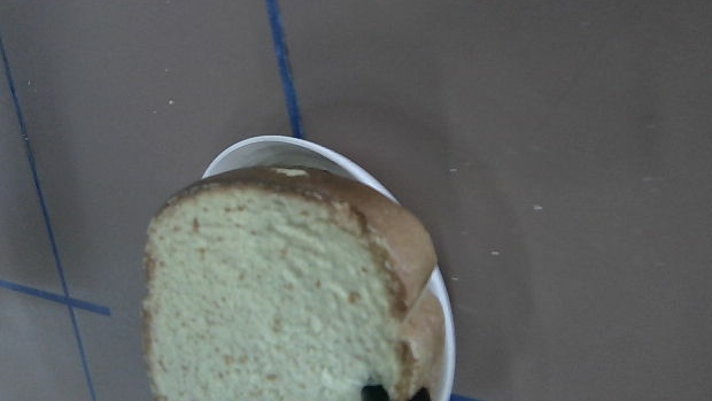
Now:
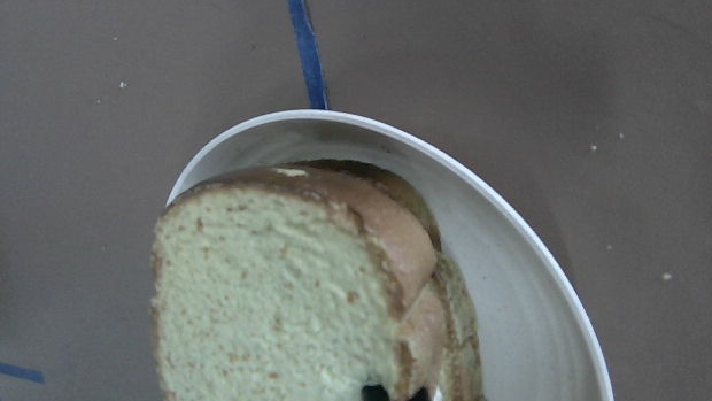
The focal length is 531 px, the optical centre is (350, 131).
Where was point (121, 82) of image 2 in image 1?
[169, 100]
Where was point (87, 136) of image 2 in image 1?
[145, 136]
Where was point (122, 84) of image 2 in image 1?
[170, 101]
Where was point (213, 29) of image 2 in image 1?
[230, 71]
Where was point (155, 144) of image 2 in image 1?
[191, 146]
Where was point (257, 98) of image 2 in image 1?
[258, 121]
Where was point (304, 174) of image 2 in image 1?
on the gripper
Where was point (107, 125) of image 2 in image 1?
[159, 130]
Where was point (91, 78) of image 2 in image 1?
[149, 96]
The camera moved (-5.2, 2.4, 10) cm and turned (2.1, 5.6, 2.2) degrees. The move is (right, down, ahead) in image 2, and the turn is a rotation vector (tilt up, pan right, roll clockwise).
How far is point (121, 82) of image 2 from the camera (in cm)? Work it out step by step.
In image 1: (169, 100)
Lens distortion: small
Corrected for the turn = (169, 100) rotated by (-2.1, -5.6, -2.2) degrees = (108, 127)
Disparity in y = 127 − 82 = 45 px
Pixels from centre = 127 − 131 = -4 px
Depth = (focal length × move down − pixels from centre × move ahead) ÷ disparity = (531 × 2.4 − (-4) × 10) ÷ 45 = (1274.4 − (-40)) ÷ 45 = 1314.4 ÷ 45 = 29.2 cm
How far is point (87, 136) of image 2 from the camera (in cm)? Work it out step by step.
In image 1: (145, 136)
Lens distortion: small
Corrected for the turn = (145, 136) rotated by (-2.1, -5.6, -2.2) degrees = (83, 165)
Disparity in y = 165 − 136 = 29 px
Pixels from centre = 165 − 131 = 34 px
Depth = (focal length × move down − pixels from centre × move ahead) ÷ disparity = (531 × 2.4 − 34 × 10) ÷ 29 = (1274.4 − 340) ÷ 29 = 934.4 ÷ 29 = 32.2 cm
